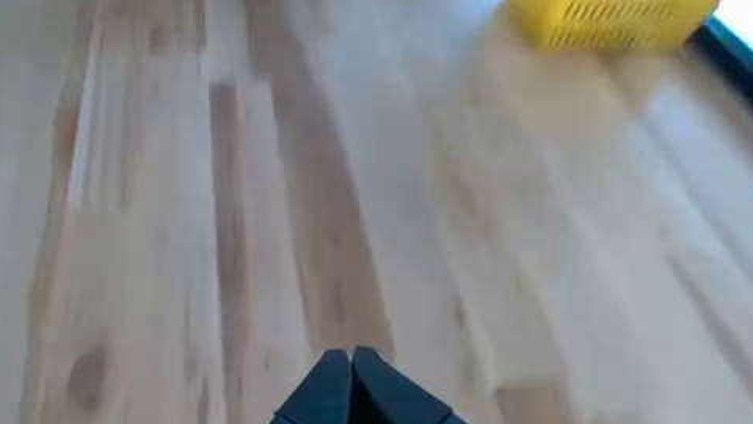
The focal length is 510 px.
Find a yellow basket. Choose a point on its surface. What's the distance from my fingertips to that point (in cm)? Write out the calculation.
Where the fingertips would meet: at (355, 369), depth ≈ 10.9 cm
Yellow basket: at (590, 24), depth ≈ 39.5 cm
Forward = object depth - fingertip depth = 39.5 - 10.9 = 28.6 cm
Right of the fingertips ≈ 21.2 cm
Down from the fingertips ≈ -22.1 cm
Straight-line distance = sqrt(forward^2 + right^2 + down^2) = sqrt(28.6^2 + 21.2^2 + (-22.1)^2) = 41.9 cm
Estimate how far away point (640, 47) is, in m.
0.420
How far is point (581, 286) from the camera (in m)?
0.290
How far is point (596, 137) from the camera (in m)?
0.359
